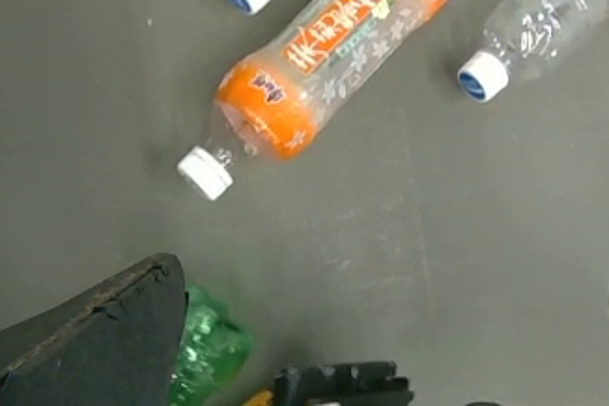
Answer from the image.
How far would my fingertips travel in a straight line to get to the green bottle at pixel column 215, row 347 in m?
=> approx. 0.324 metres
